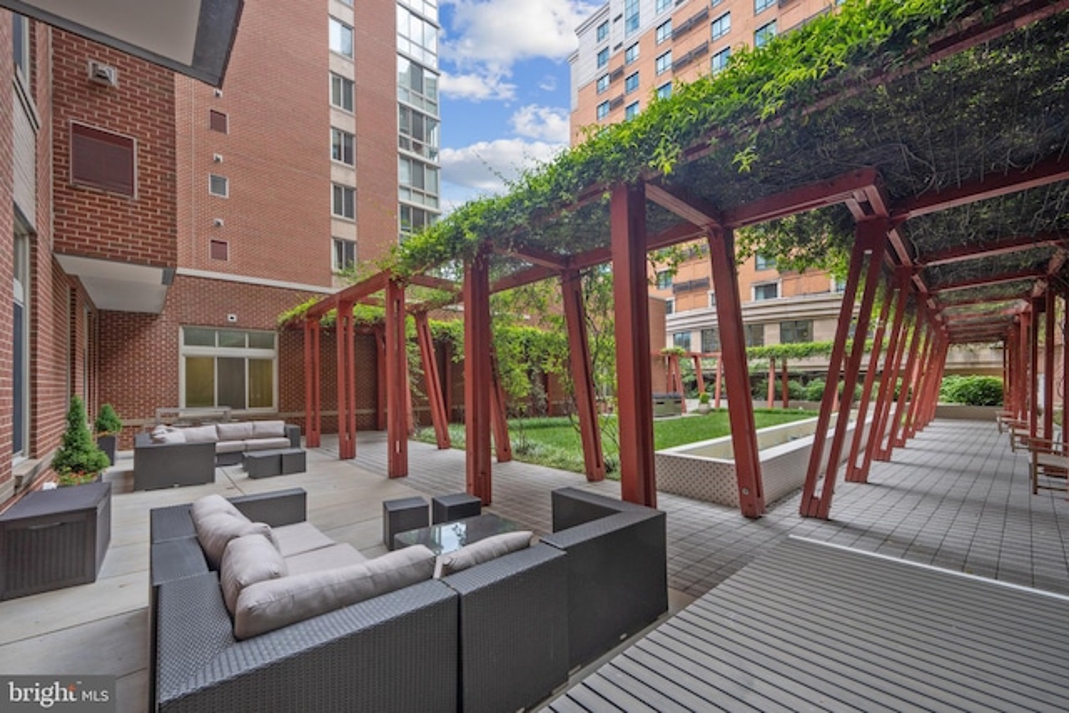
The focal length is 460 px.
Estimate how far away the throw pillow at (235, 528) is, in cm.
224.8
